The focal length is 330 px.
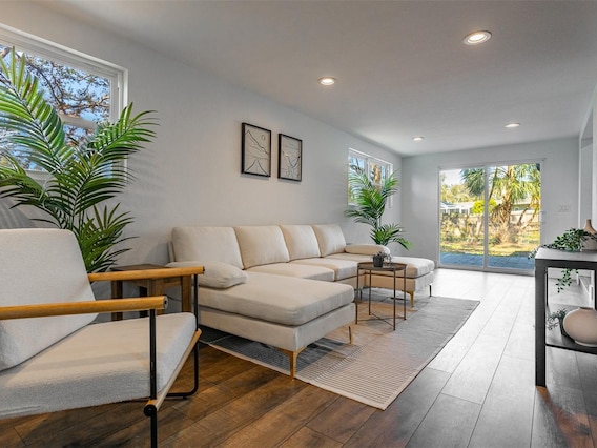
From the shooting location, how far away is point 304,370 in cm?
206

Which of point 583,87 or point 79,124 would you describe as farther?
point 583,87

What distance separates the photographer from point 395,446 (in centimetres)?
137

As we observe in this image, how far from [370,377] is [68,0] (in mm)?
3021

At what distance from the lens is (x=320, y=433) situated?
1.45m

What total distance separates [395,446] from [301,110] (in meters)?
3.80

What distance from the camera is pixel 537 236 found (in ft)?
19.0

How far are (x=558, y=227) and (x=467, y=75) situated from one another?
4.04 metres

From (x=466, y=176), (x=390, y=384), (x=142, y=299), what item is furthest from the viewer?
(x=466, y=176)

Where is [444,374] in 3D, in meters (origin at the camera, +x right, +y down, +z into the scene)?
(0.89, 0.92, 2.01)

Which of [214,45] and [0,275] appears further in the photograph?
[214,45]

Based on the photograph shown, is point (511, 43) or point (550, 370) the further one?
point (511, 43)

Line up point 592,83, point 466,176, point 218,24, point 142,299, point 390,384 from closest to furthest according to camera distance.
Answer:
point 142,299 < point 390,384 < point 218,24 < point 592,83 < point 466,176

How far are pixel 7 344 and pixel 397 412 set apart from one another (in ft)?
5.31

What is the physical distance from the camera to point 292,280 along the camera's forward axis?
253cm

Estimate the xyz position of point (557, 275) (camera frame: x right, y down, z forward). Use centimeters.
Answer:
(428, 84, 545)

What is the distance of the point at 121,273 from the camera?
5.52ft

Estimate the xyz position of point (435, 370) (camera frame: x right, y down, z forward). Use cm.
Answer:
(86, 92, 207)

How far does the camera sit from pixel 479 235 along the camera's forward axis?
6.31m

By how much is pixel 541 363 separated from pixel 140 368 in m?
2.07

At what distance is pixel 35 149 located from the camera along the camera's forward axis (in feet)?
6.65

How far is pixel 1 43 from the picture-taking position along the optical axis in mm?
2090

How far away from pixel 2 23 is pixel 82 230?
1360 mm
